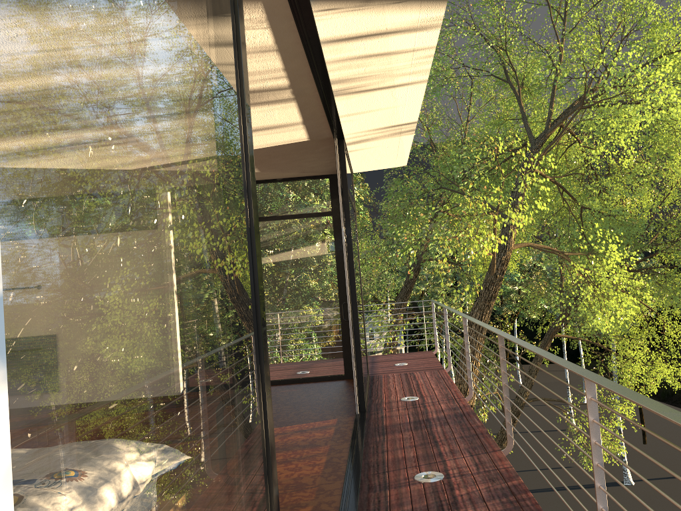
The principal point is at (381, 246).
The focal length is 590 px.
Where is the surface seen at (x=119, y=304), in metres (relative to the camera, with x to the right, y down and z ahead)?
(-0.22, 0.05, 0.50)

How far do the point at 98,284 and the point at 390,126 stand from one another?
17.0 ft

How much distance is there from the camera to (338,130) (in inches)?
200

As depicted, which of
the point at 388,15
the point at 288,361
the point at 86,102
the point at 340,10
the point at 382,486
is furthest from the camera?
the point at 288,361

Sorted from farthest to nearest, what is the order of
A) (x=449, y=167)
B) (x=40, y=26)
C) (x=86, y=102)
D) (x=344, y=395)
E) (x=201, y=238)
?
(x=449, y=167), (x=344, y=395), (x=201, y=238), (x=86, y=102), (x=40, y=26)

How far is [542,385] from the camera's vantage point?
2945mm

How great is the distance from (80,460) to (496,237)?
29.0 feet

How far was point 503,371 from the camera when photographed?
3.89 metres

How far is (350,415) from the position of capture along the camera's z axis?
17.1 ft

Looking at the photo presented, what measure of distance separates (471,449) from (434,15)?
2731 millimetres

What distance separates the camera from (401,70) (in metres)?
4.01

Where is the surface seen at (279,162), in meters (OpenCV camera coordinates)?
(-1.00, -0.83, 5.79)

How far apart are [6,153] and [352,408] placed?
5351 millimetres

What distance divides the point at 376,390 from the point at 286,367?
1.42 meters

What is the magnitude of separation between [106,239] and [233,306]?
41 cm

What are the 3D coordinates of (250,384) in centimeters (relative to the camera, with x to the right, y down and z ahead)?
(-21, 22, 96)

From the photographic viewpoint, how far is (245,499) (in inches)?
34.2

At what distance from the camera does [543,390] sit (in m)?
60.7

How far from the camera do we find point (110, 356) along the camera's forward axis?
1.57ft

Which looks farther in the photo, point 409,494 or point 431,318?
point 431,318

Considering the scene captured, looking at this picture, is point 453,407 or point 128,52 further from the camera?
point 453,407

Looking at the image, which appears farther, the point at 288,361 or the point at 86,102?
the point at 288,361

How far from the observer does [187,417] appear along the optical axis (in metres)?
0.65
